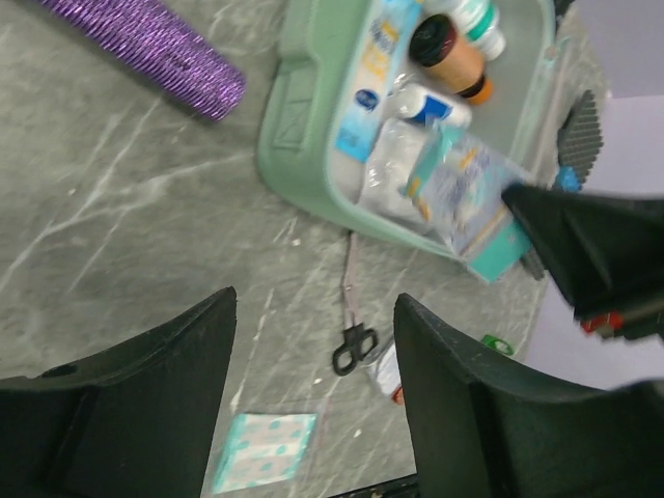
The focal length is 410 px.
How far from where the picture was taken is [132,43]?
205 millimetres

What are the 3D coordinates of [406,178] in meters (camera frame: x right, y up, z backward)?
(0.070, 0.067, -0.375)

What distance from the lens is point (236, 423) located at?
1.101 ft

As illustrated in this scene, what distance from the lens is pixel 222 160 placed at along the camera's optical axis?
0.283m

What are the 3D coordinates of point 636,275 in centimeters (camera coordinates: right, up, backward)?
(16.5, -1.3, -21.7)

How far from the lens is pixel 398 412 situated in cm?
49.5

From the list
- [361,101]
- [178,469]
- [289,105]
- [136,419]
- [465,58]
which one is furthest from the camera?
[465,58]

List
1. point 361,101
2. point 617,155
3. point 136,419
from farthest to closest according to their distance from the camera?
1. point 617,155
2. point 361,101
3. point 136,419

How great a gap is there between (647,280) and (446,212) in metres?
0.114

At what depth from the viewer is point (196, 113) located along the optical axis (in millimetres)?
264

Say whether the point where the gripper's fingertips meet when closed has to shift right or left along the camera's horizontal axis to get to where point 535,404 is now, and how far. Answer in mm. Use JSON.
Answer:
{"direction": "right", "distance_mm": 30}

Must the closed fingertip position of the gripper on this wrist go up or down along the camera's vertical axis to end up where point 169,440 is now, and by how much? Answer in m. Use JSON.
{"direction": "down", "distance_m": 0.024}

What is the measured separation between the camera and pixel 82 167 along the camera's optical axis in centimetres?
22.8

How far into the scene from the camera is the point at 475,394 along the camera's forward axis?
0.067 m

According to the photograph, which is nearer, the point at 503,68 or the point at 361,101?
the point at 361,101

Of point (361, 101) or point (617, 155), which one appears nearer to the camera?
point (361, 101)

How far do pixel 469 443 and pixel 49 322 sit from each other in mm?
249

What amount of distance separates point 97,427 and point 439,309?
482 mm

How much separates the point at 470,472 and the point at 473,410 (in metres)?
0.012

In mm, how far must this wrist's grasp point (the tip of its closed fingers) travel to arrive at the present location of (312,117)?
140

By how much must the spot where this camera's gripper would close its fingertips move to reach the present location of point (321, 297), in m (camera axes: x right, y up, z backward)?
(-0.003, -0.024, -0.222)

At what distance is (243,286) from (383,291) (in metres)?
0.168

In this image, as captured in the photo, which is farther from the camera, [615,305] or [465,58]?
[465,58]

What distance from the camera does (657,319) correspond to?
0.206 m

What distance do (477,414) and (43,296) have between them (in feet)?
0.817

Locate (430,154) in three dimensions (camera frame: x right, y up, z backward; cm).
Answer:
(6.4, 6.2, -25.9)

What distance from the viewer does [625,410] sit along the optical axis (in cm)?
3.8
